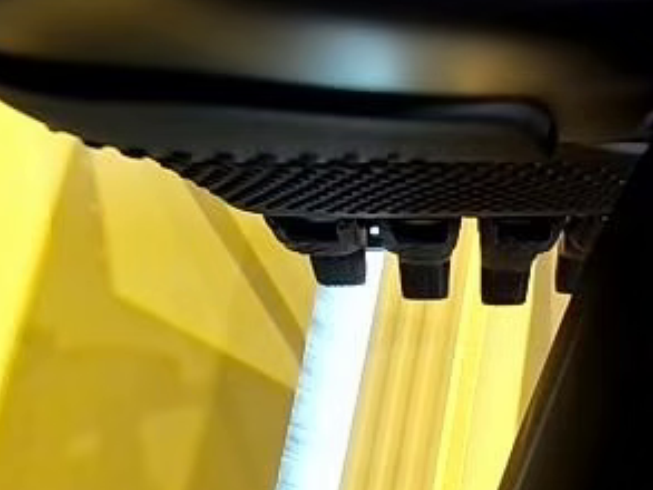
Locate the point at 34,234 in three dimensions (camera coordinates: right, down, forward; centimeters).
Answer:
(-21.5, -0.3, 58.2)

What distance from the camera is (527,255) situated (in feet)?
0.483

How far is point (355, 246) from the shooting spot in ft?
0.529

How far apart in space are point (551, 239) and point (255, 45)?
9.4cm

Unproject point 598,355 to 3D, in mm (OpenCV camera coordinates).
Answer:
(25, 10, 58)

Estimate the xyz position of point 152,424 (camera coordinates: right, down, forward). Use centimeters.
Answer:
(-16.0, 17.1, 66.7)

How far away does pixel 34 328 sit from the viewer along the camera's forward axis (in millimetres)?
575

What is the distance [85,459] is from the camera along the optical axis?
60.5cm

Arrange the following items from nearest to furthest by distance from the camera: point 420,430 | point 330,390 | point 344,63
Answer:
point 344,63, point 420,430, point 330,390

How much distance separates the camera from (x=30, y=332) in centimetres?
57.1

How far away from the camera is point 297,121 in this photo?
0.065 metres

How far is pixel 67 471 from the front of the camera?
590 millimetres

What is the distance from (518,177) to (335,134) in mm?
27

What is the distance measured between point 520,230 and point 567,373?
3.10 inches

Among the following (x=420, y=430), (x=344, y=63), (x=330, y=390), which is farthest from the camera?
(x=330, y=390)

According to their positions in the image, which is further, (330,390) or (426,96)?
(330,390)

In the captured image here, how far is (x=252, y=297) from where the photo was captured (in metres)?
0.792

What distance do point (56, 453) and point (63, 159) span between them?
234mm

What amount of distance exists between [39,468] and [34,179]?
223mm

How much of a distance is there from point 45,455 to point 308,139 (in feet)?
1.901

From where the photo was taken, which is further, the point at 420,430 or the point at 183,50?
the point at 420,430

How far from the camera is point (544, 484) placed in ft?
0.208
